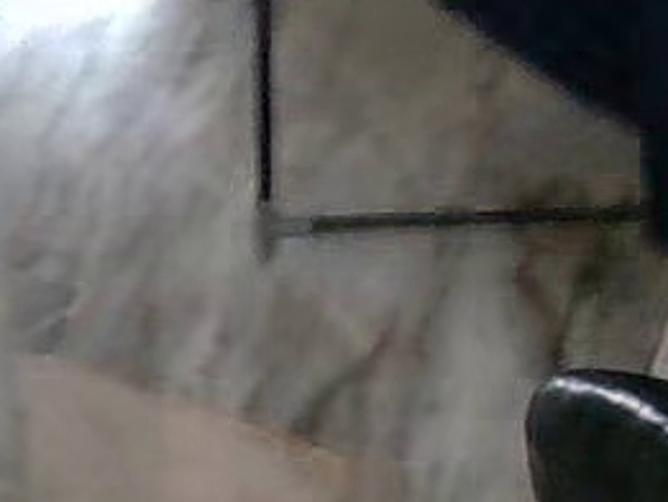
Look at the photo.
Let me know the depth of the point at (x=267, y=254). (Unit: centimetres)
109.1 centimetres
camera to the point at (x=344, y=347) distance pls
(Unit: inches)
39.8 inches
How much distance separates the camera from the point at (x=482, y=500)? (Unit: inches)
35.7 inches
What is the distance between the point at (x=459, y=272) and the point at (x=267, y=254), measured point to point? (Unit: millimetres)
195 millimetres
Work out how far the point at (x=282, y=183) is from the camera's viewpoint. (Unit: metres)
1.172 metres
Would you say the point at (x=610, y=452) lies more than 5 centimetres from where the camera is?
Yes
